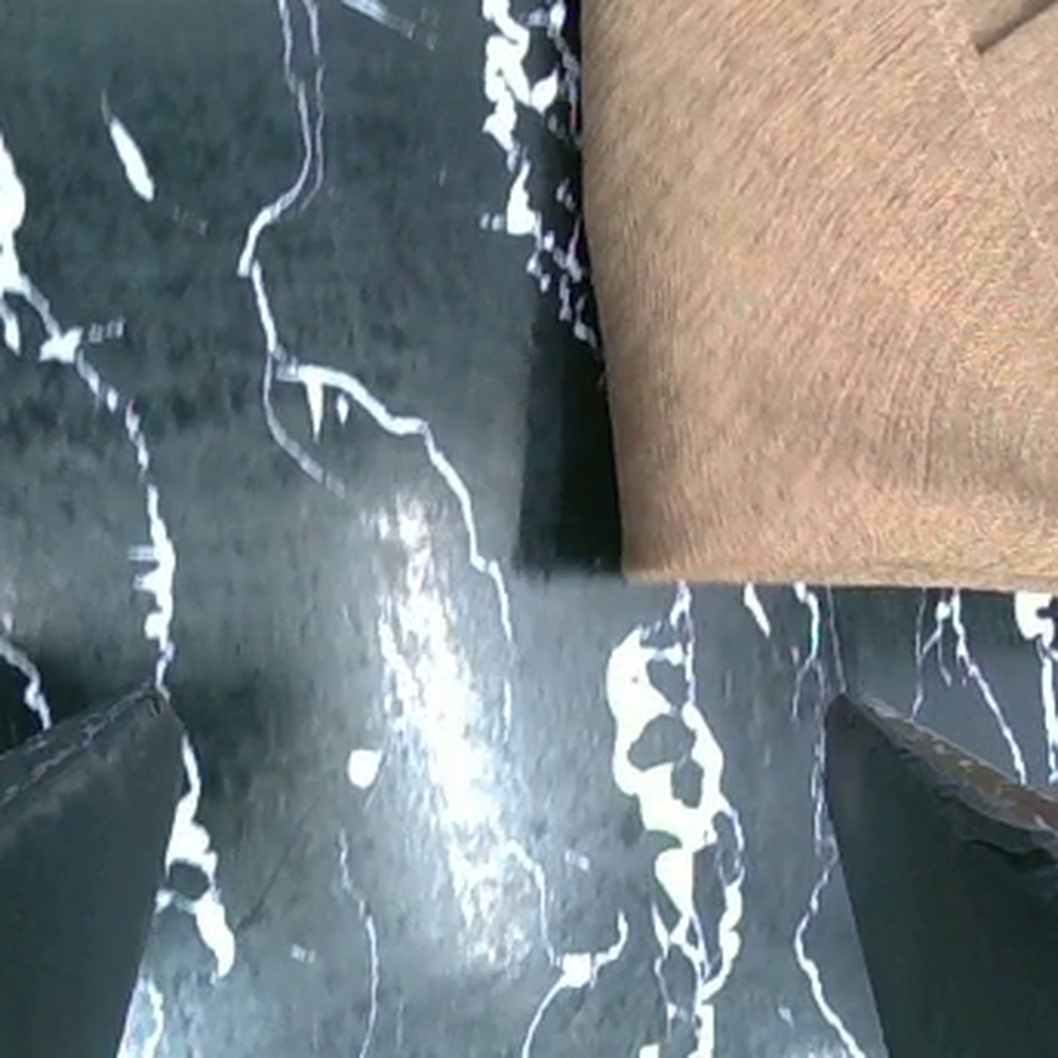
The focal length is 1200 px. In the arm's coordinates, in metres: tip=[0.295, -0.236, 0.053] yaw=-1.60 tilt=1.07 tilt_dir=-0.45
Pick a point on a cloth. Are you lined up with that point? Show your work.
Cloth: pixel (933, 78)
Going straight down, the gripper lands at: (336, 705)
Error right in the picture ≈ 0.129 m
Error up in the picture ≈ 0.131 m
Picture right, in the arm's axes = (cos(yaw), sin(yaw)) = (cos(-1.60), sin(-1.60)) = (-0.029, -1.000)
Picture up, in the arm's axes = (-sin(yaw), cos(yaw)) = (1.000, -0.029)
Move = error right · picture right + error up · picture up = 0.129 · (-0.029, -1.000) + 0.131 · (1.000, -0.029) = (0.127, -0.133) m
Goal = tip + move = (0.295, -0.236) + (0.127, -0.133) = (0.422, -0.369) m
Distance to move = √(0.127² + (-0.133)²) = 0.184 m
Lined up (within 0.02 m)? 0.184 ≥ 0.02, so no
